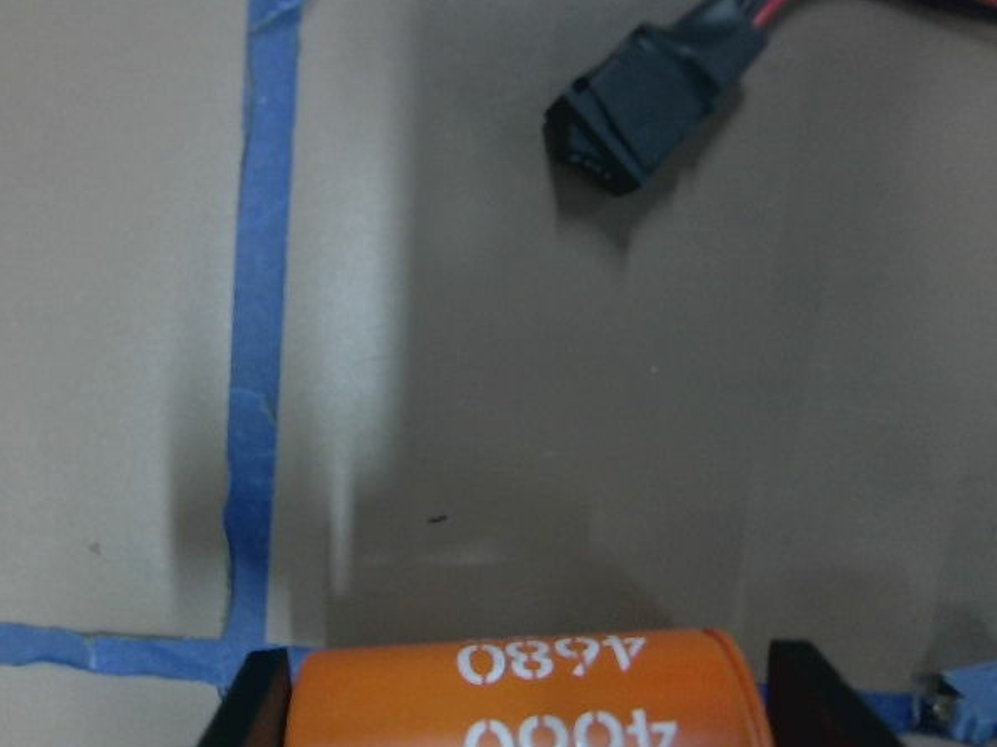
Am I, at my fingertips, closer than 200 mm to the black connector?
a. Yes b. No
a.
